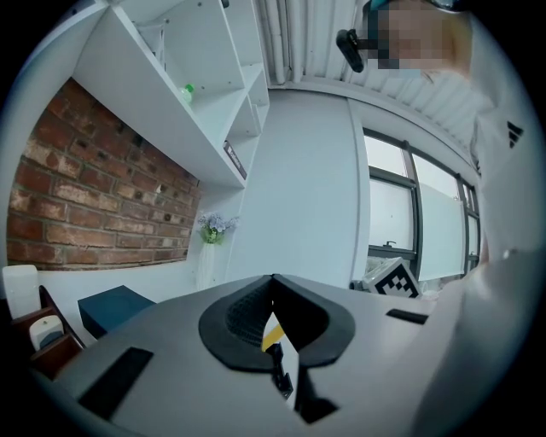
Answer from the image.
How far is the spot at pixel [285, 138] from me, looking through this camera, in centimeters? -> 102.0 cm
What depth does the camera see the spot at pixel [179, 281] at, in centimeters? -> 47.5 cm
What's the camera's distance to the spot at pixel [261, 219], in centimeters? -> 89.5 cm
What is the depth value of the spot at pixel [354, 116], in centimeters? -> 103.1 cm
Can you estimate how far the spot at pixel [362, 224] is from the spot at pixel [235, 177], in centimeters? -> 89.2 cm
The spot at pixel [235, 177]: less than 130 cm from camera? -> yes
